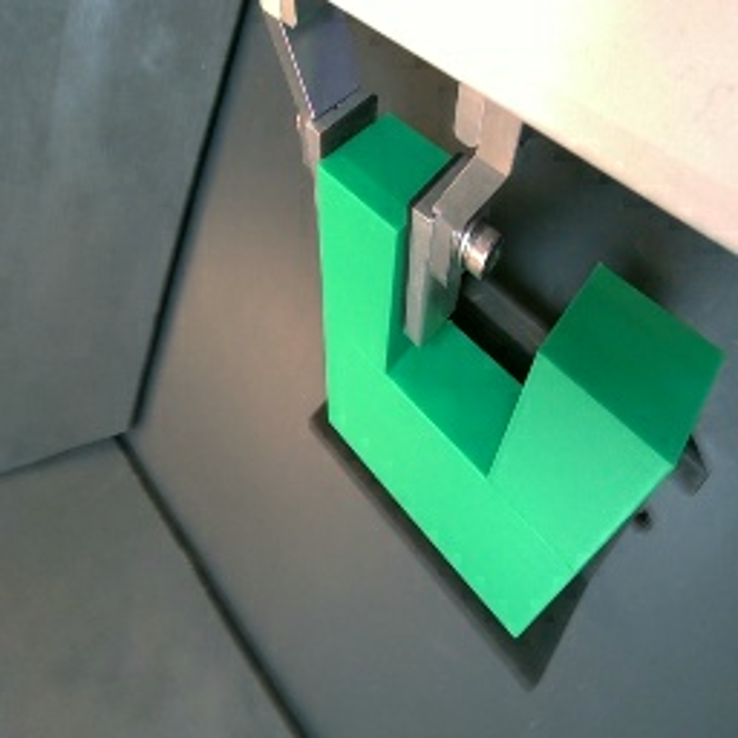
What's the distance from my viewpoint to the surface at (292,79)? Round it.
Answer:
roughly 12cm
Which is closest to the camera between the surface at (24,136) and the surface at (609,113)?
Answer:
the surface at (609,113)
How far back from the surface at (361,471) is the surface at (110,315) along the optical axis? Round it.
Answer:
roughly 11cm
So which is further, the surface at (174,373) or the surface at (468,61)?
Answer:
the surface at (174,373)
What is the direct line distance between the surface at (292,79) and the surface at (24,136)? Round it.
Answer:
roughly 23cm
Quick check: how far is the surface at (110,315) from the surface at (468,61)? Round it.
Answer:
roughly 29cm
